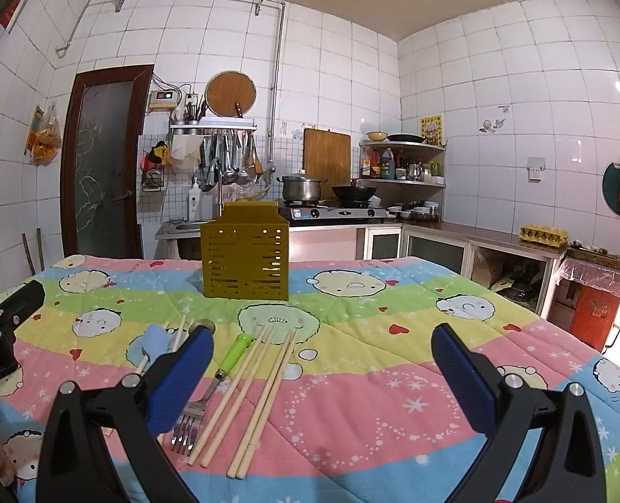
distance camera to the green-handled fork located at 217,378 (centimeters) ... 22.9
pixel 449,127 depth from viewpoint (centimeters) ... 183.4
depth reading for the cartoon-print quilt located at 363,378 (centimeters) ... 23.9
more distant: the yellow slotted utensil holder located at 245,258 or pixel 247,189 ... pixel 247,189
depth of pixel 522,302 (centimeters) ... 102.7
